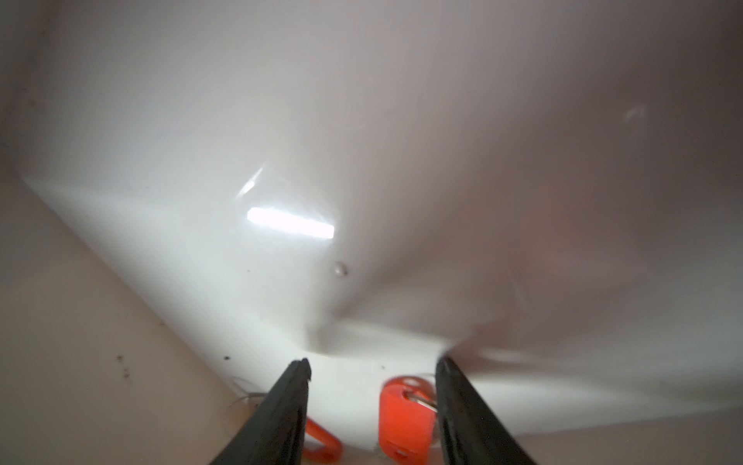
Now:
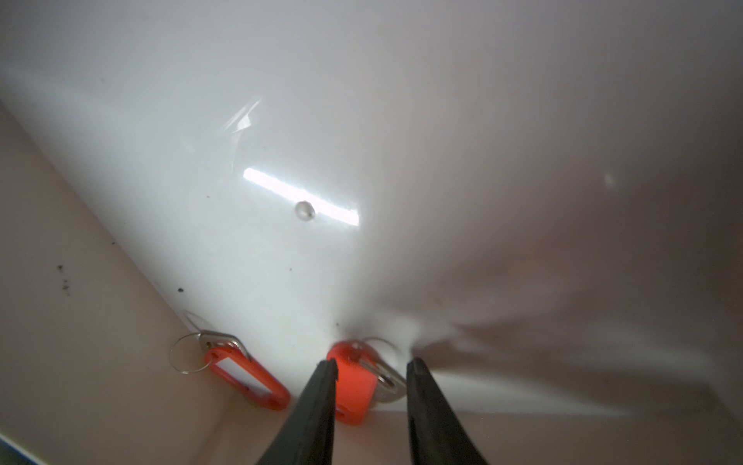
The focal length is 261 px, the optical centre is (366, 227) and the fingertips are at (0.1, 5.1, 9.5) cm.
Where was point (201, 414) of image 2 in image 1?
out of view
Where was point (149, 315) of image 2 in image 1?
[200, 387]
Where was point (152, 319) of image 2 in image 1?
[202, 391]
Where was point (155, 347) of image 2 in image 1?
[208, 418]
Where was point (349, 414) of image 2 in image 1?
[412, 456]
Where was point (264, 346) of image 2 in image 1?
[313, 400]
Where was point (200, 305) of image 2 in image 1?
[246, 369]
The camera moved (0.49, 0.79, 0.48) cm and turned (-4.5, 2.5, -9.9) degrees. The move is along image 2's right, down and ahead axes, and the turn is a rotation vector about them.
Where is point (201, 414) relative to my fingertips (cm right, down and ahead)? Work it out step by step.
In image 1: out of view, so can't triangulate
Estimated depth ~ 12.5 cm
Right of the camera ~ -7.9 cm
Down from the camera ~ 8.3 cm
Offset = (right, down, depth) - fingertips = (-7.9, 8.3, 12.5) - (0.1, 5.1, 9.5) = (-8.0, 3.2, 3.0) cm
Between the fingers? no
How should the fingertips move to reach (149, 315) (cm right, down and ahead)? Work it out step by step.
In image 1: (200, 387)
Lens distortion: small, but non-square pixels can throw off triangulation
Estimated depth ~ 11.3 cm
Right of the camera ~ -9.4 cm
Down from the camera ~ 3.5 cm
Offset = (right, down, depth) - fingertips = (-9.4, 3.5, 11.3) - (0.1, 5.1, 9.5) = (-9.5, -1.6, 1.8) cm
Between the fingers? no
